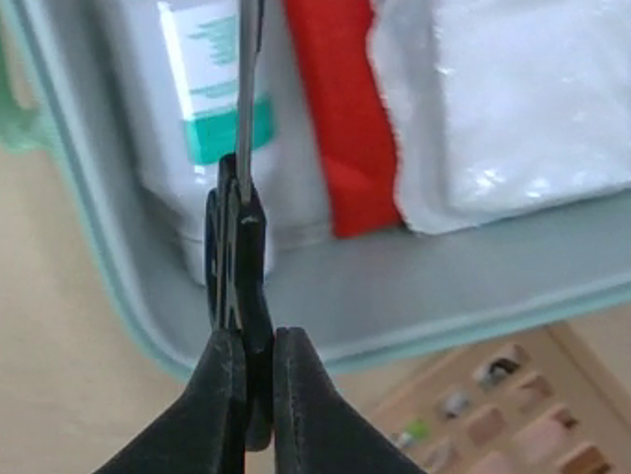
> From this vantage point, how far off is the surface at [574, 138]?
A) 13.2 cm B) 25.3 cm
B
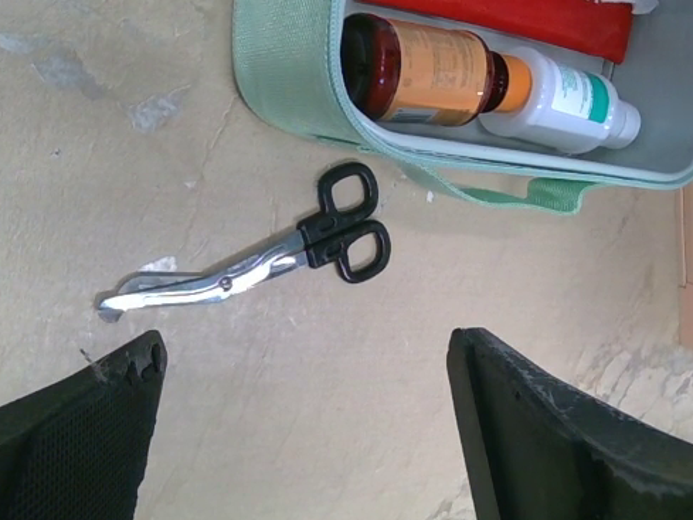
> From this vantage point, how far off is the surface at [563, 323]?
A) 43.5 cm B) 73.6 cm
A
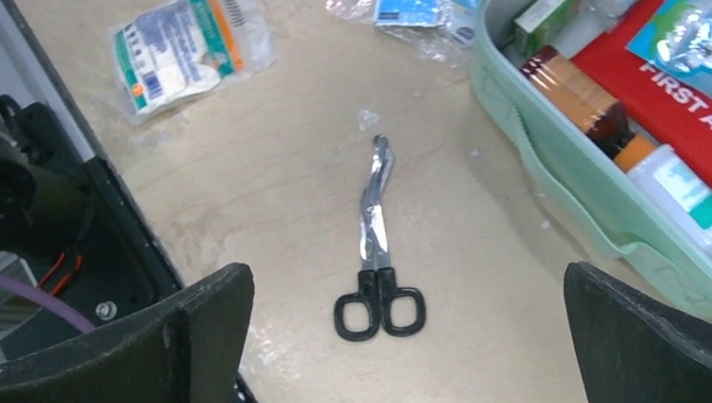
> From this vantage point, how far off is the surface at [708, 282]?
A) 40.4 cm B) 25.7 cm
B
